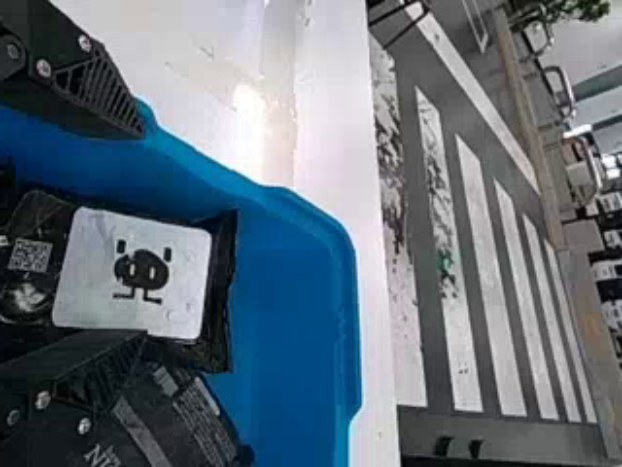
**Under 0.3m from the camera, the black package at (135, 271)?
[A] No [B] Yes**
B

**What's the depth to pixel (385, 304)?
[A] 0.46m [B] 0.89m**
A

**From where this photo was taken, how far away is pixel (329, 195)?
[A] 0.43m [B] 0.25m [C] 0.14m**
A

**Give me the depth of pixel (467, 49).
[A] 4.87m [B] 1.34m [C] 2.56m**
A

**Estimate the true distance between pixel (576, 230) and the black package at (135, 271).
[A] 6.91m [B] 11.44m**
A

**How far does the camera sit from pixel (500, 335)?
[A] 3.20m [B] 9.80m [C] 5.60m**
A

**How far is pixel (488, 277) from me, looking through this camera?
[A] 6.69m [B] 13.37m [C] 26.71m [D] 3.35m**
D

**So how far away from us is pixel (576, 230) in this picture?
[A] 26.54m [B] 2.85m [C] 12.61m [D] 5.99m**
D

